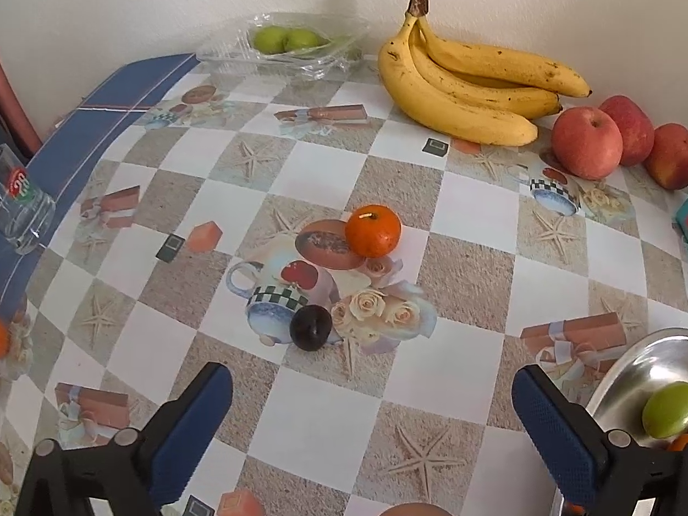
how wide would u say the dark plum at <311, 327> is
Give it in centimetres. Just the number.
2.3

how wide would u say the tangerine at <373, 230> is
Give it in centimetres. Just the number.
3.7

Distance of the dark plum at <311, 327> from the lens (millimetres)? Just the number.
186

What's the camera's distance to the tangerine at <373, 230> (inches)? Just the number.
8.3

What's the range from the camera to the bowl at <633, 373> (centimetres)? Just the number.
17.0

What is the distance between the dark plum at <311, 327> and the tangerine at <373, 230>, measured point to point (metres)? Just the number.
0.070

